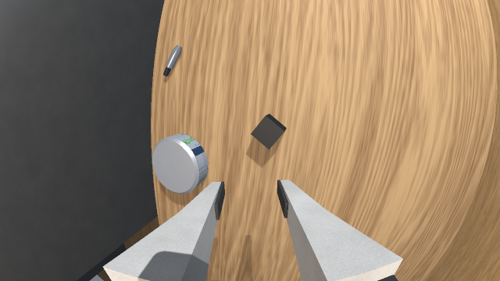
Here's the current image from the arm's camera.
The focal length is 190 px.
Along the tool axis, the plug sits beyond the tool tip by 6 inches.
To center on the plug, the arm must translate left.
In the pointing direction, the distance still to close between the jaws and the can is 4 inches.
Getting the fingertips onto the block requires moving 1 inch to the right, 1 inch up and 3 inches forward.
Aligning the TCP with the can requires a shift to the left.
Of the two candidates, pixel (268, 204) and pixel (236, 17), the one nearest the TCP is pixel (268, 204).
